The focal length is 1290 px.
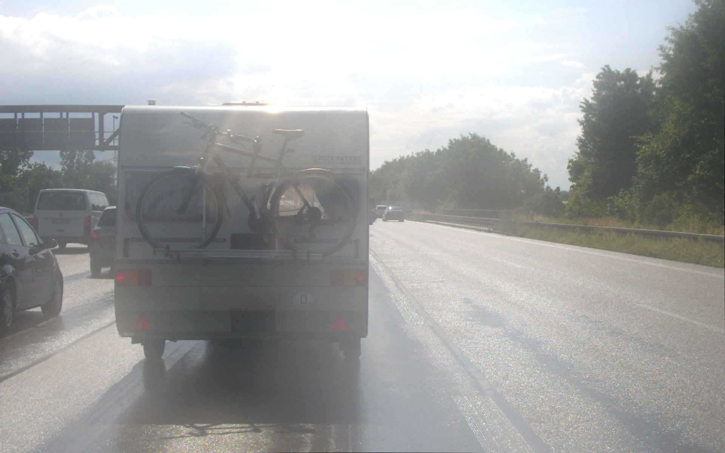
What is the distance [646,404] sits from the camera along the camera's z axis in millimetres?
9881

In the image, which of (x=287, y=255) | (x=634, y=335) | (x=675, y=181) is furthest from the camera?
(x=675, y=181)

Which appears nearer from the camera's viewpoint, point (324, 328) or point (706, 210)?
point (324, 328)

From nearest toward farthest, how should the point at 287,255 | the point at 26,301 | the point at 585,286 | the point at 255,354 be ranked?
the point at 287,255 → the point at 255,354 → the point at 26,301 → the point at 585,286

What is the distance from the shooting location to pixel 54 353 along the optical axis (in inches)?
509

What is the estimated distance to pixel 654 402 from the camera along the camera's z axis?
10.2 meters

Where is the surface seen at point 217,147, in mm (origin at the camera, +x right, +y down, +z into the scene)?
(-1154, -603, 10480)

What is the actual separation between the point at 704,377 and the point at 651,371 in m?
0.60

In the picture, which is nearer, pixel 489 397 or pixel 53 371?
pixel 489 397

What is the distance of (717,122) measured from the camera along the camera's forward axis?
1807 inches

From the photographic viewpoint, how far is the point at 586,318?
17.5 metres

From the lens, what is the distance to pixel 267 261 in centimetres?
1025

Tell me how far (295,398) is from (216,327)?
3.10ft

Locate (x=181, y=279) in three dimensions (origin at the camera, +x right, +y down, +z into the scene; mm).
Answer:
(-1467, 467, 10619)

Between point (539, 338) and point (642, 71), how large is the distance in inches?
2151

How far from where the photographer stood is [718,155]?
5085cm

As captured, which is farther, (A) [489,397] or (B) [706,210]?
(B) [706,210]

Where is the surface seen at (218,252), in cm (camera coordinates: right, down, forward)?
(-117, 25, 1064)

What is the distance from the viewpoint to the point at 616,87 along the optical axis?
67190 millimetres

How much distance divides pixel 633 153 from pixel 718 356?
53.8 metres

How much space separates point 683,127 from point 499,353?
45.0m

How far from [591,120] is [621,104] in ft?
6.97

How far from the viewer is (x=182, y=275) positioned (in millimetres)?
10621
